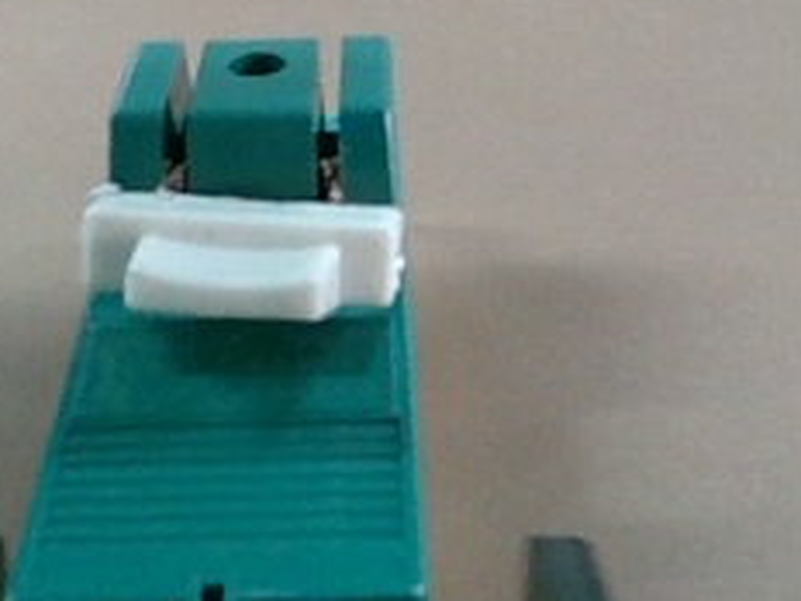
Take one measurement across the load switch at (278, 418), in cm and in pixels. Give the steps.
Real size ~ 4.2 cm
Opposite edges: (50, 428), (416, 413)
Size in the image = sqrt((416 - 50)**2 + (428 - 413)**2) = 366 px
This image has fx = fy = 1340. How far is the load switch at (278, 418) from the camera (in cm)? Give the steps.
Depth = focal length * real size / size in the image = 1340 * 4.2 / 366 = 15.4 cm
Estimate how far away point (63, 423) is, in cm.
15.4
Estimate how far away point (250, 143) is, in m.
0.18
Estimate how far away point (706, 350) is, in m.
0.21
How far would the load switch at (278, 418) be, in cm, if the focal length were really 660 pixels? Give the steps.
Depth = focal length * real size / size in the image = 660 * 4.2 / 366 = 7.6 cm
